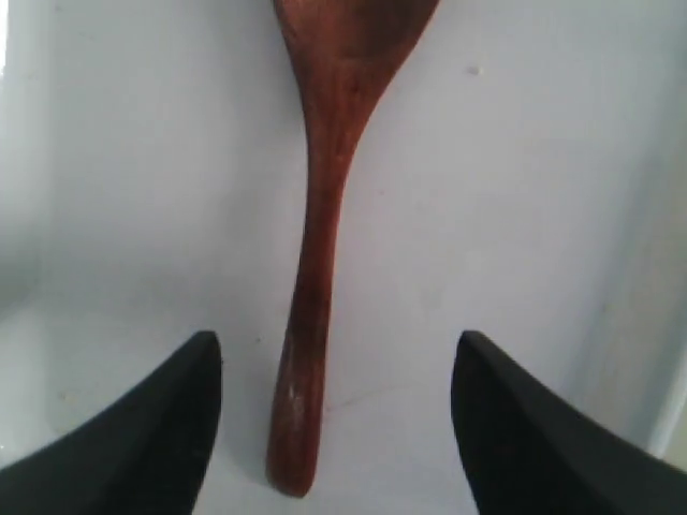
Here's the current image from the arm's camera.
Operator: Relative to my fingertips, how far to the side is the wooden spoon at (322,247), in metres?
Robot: left: 0.004m
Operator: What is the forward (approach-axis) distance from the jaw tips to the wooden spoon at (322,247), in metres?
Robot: ~0.025m
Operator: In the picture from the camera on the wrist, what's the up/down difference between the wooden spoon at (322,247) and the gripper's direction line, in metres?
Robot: up: 0.022m
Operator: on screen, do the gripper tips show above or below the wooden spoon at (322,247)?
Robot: below
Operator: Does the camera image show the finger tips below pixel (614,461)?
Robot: no
